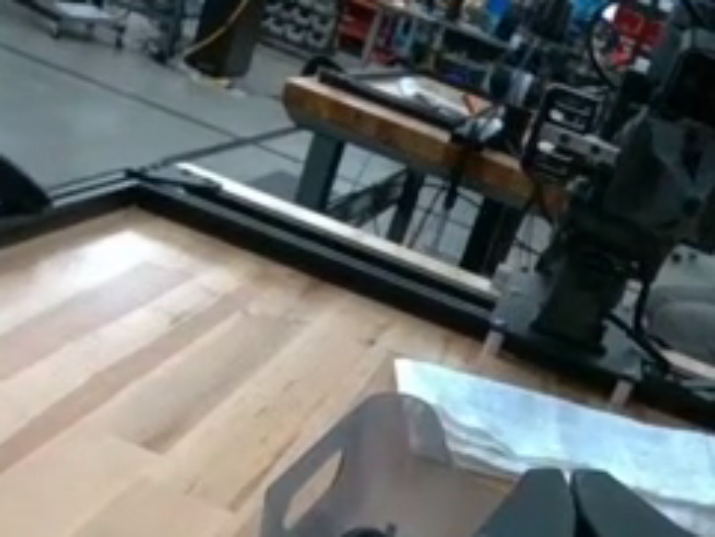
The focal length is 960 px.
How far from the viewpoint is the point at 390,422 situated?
39.8 centimetres

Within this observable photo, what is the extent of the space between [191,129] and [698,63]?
4.46 m

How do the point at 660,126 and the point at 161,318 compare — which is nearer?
the point at 660,126

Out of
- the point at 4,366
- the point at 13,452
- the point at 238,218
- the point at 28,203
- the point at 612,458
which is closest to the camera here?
the point at 13,452

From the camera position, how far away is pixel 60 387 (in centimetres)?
49.9

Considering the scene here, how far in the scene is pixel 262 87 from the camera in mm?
5460

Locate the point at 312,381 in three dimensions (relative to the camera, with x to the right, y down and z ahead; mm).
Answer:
(-25, 69, 592)

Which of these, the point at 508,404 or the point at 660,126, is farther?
the point at 508,404

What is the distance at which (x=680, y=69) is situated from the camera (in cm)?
57.0

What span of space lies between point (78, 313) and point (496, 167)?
1330mm

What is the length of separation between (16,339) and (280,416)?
5.57 inches

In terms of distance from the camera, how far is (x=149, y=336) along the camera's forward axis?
58.2 centimetres

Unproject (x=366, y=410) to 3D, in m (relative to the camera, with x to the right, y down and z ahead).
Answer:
(0.005, 0.058, 0.389)

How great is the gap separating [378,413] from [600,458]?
0.24m

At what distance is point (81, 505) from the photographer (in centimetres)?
40.9

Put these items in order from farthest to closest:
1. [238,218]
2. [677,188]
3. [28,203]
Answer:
[238,218] > [28,203] > [677,188]

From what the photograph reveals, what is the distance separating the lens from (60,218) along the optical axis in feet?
2.32

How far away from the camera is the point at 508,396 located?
63.0cm

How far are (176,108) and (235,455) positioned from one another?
4.84 m

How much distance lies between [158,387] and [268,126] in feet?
14.67

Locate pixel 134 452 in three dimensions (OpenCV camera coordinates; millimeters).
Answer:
(-102, 87, 461)

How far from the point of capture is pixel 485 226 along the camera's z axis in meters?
2.03

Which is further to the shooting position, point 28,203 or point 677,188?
point 28,203
